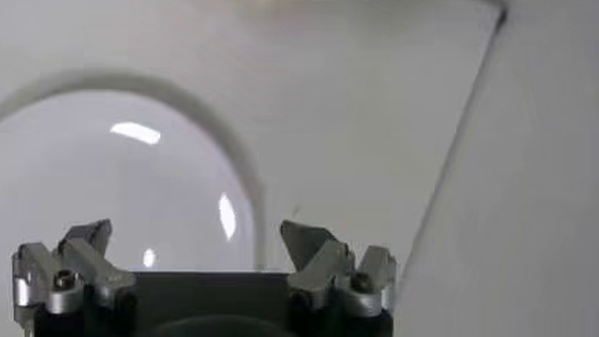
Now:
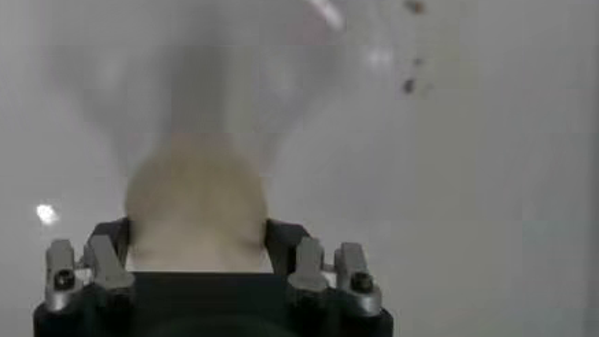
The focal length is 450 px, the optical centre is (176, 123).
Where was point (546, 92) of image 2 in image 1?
hidden
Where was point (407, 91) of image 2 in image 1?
hidden
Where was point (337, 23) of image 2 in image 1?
[231, 231]
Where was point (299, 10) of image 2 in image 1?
[212, 214]
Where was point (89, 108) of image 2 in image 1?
[67, 229]
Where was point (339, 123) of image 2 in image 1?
hidden
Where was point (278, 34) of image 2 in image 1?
[196, 223]
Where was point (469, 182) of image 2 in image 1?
out of view
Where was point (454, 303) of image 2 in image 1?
out of view
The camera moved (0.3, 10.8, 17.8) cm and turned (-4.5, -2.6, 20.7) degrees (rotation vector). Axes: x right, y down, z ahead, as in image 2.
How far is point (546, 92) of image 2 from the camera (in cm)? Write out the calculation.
Match in image 1: hidden, so can't triangulate
Depth ≈ 32.4 cm
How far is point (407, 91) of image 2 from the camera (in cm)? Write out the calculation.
Match in image 1: hidden, so can't triangulate
Depth ≈ 31.3 cm
